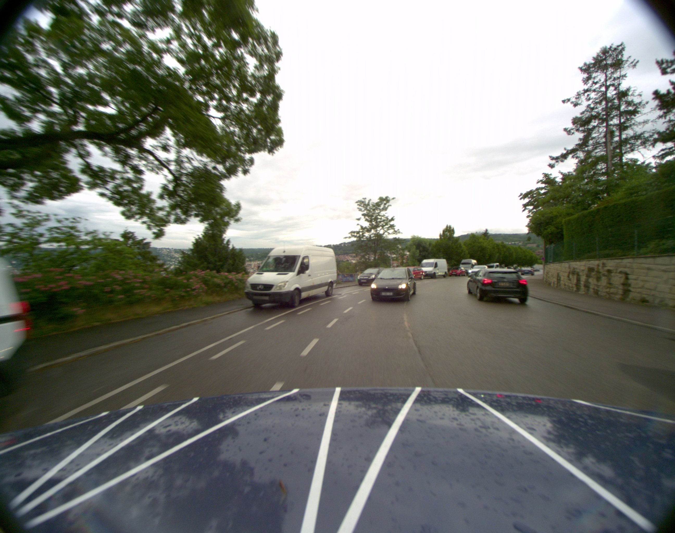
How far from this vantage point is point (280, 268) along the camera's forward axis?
10.9 metres

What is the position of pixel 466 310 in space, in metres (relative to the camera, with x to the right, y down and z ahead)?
(4.88, 1.59, 9.03)

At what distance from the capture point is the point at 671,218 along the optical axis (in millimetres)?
8270

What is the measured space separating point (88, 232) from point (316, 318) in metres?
21.7

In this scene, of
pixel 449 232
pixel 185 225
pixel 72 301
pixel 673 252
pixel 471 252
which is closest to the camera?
pixel 72 301

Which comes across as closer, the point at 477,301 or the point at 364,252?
the point at 477,301

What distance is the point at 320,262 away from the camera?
11619mm

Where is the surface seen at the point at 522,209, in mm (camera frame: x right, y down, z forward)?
(20302, -6567, 26168)

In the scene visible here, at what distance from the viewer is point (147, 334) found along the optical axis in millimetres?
6123

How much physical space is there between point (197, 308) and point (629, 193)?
66.7 ft

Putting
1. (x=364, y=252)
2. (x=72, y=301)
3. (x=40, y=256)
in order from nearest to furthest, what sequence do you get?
(x=72, y=301) → (x=40, y=256) → (x=364, y=252)

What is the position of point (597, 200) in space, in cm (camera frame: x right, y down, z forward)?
(2023, -538, 1853)

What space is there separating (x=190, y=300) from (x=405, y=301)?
9.02 metres

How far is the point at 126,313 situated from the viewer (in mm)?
7292

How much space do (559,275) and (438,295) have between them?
8.56 meters

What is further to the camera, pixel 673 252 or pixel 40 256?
pixel 40 256

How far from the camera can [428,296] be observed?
42.4 feet

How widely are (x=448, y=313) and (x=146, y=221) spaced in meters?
14.8

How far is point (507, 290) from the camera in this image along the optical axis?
29.0 ft

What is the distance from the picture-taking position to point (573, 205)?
836 inches

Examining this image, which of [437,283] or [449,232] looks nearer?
[437,283]

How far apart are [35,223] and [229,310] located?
69.9 ft

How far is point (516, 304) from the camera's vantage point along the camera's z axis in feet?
28.7
